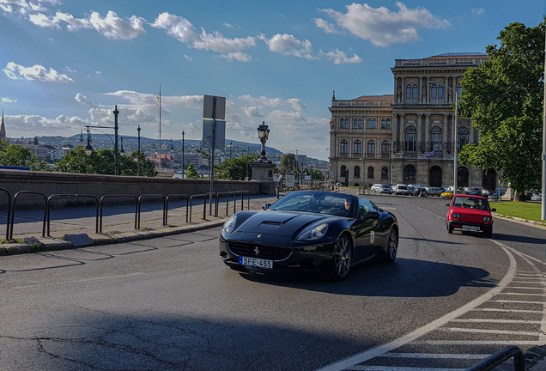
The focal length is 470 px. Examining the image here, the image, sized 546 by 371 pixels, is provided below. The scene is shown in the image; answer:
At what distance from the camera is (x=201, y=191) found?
89.0ft

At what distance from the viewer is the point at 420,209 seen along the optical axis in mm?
33031

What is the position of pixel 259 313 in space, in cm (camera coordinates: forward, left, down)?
(531, 15, 144)

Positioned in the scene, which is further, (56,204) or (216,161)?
(216,161)

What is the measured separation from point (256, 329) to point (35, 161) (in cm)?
6524

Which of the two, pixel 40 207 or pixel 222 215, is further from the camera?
pixel 222 215

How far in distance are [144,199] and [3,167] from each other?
8.51 metres

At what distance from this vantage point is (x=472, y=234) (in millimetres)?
16812

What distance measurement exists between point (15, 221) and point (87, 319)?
8641 millimetres

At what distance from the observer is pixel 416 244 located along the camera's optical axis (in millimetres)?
12852

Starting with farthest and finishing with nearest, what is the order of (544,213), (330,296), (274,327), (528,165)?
(528,165) > (544,213) > (330,296) > (274,327)

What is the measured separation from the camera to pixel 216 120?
17.8 m

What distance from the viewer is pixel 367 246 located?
8.32 metres

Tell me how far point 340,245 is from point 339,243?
0.21 ft

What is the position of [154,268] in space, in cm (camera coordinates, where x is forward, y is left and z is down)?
(788, 198, 138)

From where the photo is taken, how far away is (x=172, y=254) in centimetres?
946

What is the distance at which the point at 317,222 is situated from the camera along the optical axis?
7.18m

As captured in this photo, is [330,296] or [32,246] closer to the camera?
[330,296]

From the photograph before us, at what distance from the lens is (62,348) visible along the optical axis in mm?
4000

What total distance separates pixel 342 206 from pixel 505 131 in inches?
1189

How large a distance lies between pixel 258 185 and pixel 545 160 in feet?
61.3

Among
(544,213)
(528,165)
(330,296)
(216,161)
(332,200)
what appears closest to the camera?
(330,296)

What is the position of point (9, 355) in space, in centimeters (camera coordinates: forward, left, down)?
(377, 210, 135)
